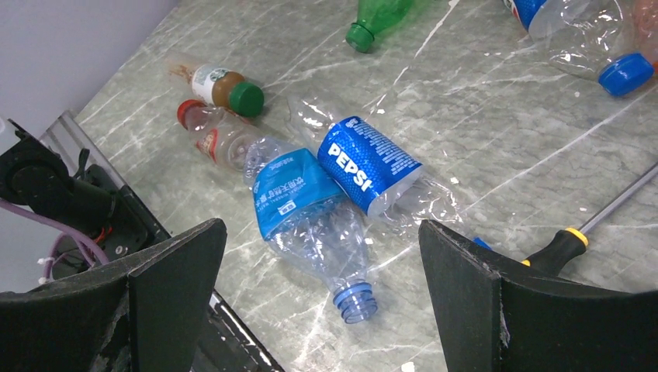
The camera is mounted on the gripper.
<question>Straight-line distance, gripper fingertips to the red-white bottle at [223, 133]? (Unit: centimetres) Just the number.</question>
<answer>23.7</answer>
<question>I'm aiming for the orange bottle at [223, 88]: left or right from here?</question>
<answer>left</answer>
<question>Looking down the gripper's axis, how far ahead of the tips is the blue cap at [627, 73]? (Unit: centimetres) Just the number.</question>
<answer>14.8</answer>
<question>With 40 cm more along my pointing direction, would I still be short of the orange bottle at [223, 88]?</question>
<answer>No</answer>
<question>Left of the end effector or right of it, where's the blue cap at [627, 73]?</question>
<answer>right</answer>
